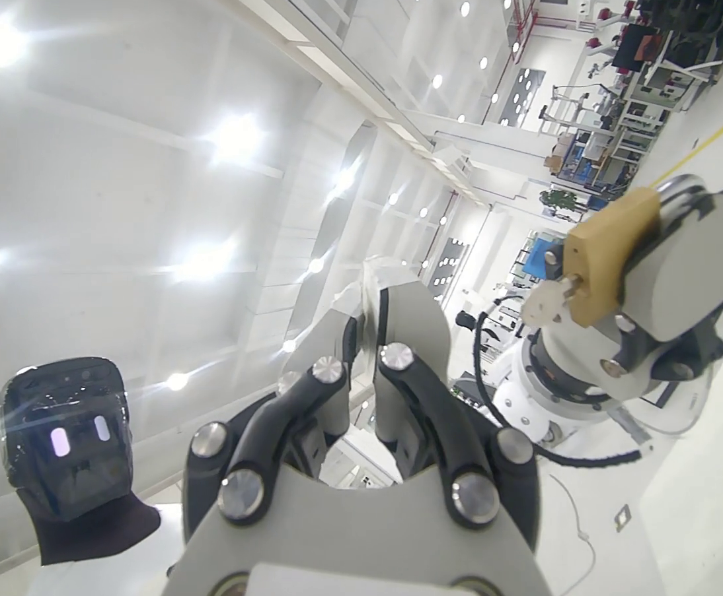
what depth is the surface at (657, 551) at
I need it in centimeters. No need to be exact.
40 cm.
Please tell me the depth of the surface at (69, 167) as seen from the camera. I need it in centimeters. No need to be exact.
220 cm.
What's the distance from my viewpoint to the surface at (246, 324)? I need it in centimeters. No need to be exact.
439 cm.
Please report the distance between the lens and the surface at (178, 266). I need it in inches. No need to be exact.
130 in.
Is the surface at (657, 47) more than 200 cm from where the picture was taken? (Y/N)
Y.
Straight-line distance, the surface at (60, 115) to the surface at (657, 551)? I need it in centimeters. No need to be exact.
350 cm.
